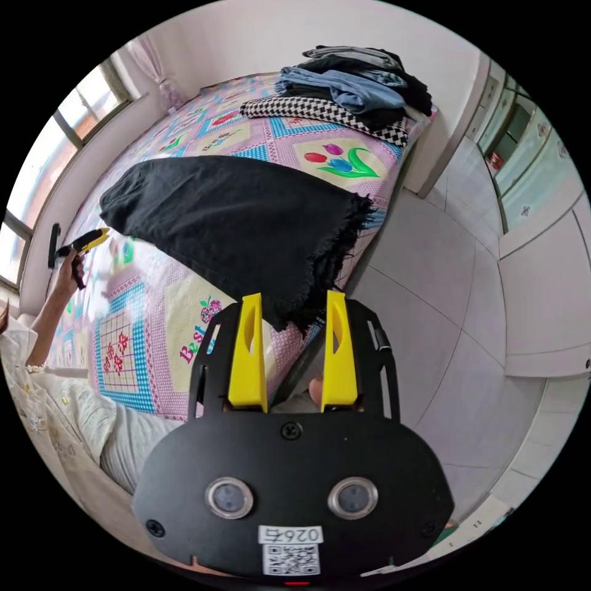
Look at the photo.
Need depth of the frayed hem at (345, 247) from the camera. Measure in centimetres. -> 19.6 cm
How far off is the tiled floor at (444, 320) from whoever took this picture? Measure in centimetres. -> 78.7 cm
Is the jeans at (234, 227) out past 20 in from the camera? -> No
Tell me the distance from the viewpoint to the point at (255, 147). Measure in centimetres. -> 27.4 cm
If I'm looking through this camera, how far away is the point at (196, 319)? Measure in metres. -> 0.199 m
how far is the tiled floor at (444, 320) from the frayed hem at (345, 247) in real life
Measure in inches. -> 40.0 in
